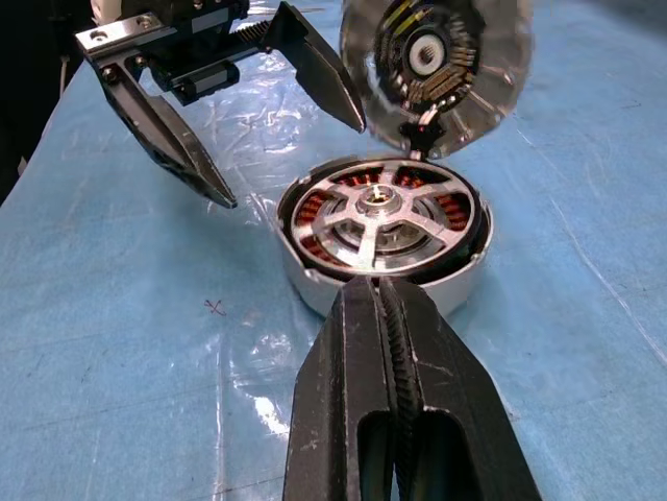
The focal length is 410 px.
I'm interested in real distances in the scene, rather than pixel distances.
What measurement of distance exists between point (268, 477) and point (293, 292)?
80 millimetres

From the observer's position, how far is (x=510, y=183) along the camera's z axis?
9.58 inches

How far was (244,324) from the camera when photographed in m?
0.181

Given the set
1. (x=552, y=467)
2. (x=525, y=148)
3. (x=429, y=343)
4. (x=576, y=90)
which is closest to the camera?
(x=429, y=343)

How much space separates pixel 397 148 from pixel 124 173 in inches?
7.04

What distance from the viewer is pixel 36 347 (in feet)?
0.575

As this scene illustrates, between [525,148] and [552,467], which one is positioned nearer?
[552,467]

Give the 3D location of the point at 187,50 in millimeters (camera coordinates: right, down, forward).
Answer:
(-68, -97, 192)

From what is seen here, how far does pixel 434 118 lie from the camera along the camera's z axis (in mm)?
189

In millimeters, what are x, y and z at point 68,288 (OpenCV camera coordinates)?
(-128, 16, 198)

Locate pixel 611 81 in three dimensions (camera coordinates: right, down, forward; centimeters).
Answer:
(23.3, -14.4, 33.3)

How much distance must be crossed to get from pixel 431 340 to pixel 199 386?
119mm

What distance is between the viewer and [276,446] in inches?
5.70

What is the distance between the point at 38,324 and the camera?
0.603 feet

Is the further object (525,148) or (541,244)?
(525,148)

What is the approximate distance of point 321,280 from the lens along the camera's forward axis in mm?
155

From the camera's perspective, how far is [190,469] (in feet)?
0.458

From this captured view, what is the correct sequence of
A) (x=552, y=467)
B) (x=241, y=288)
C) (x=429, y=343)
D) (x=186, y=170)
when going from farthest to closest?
(x=241, y=288), (x=186, y=170), (x=552, y=467), (x=429, y=343)

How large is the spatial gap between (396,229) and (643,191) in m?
0.173

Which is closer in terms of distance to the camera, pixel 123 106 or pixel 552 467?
pixel 552 467

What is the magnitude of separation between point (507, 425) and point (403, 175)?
0.489ft

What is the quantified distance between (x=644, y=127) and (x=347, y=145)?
208mm

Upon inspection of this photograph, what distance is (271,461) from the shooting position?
0.463 feet
